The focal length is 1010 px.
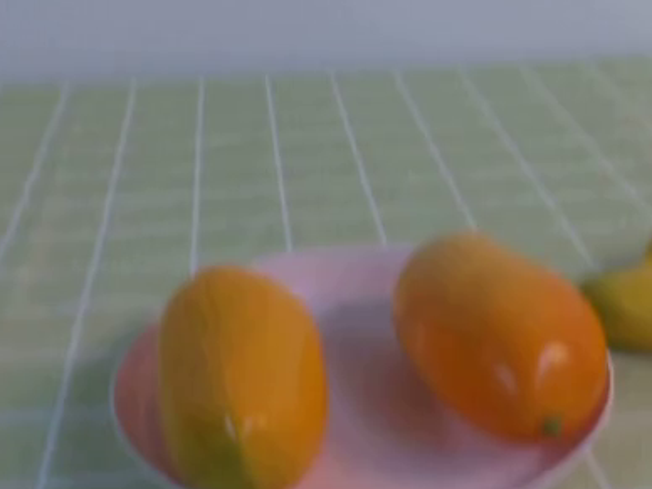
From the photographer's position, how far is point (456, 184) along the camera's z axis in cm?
60.5

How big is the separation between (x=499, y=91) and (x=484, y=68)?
5.7 cm

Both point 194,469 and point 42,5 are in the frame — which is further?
point 42,5

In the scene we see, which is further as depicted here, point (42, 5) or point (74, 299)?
point (42, 5)

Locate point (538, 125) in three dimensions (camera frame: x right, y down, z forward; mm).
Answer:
(145, -82, 684)

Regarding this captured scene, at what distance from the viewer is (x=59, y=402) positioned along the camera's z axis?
1.410 ft

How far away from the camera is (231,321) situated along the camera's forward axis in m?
0.35

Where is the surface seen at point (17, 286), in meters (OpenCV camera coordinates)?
(-0.154, 0.021, 0.521)

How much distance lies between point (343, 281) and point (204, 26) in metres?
0.36

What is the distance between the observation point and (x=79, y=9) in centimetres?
76.9

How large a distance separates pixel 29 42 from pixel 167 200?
10.06 inches

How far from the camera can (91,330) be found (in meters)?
0.48

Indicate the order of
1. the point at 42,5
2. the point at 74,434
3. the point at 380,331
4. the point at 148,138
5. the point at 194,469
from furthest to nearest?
the point at 42,5 → the point at 148,138 → the point at 380,331 → the point at 74,434 → the point at 194,469

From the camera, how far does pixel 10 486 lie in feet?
1.26

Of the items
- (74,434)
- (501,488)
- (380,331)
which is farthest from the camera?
(380,331)

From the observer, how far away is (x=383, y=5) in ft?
2.54

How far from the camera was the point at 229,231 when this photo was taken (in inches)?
22.22

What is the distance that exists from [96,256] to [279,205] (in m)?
0.11

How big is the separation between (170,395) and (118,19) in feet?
1.64

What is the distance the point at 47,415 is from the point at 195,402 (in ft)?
0.40

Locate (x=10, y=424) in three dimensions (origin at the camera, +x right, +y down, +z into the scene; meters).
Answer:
(-0.126, 0.072, 0.419)

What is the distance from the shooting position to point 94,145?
2.257ft

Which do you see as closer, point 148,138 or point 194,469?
point 194,469
